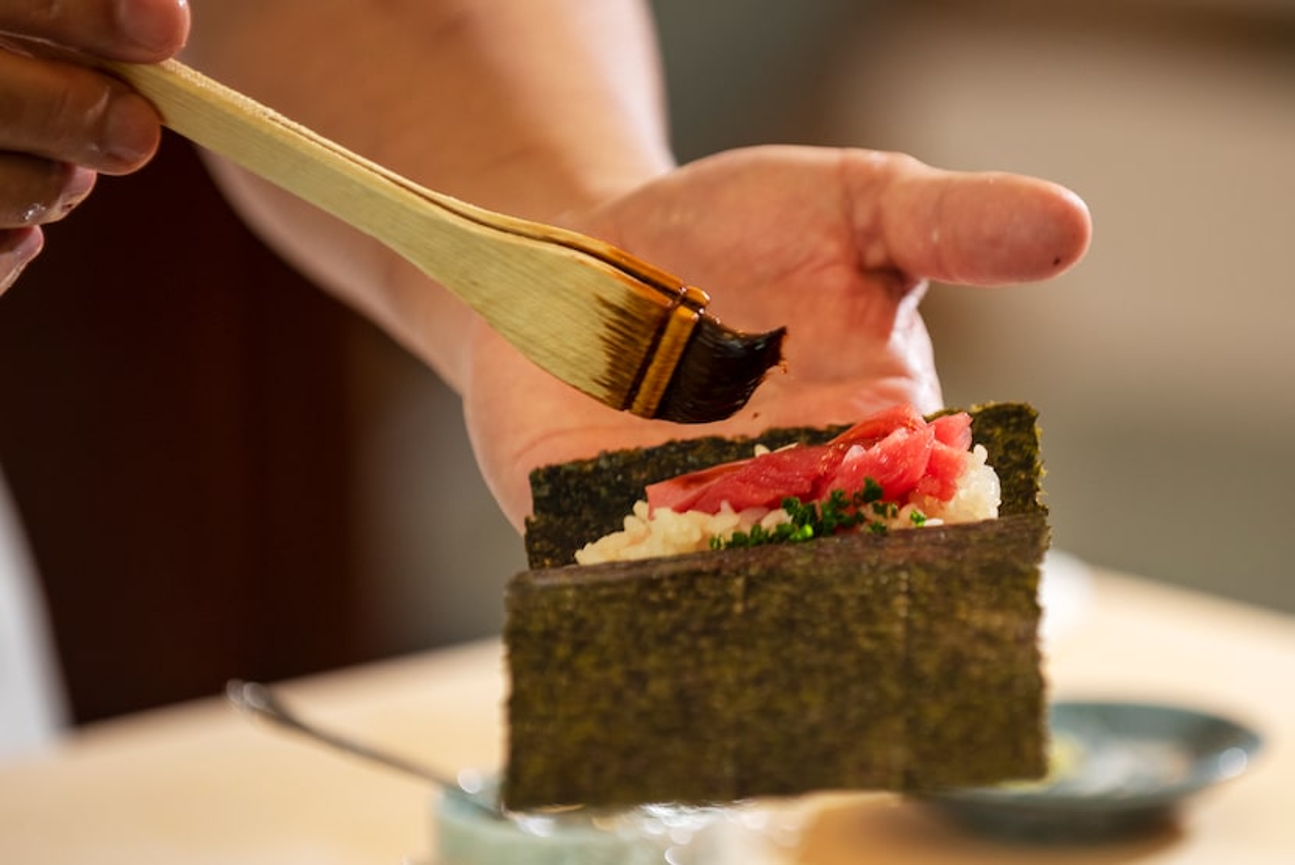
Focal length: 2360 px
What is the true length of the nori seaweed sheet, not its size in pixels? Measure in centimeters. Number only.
9.4
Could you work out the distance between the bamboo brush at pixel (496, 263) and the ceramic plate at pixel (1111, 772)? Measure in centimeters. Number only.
39.5
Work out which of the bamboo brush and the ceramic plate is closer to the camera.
bamboo brush
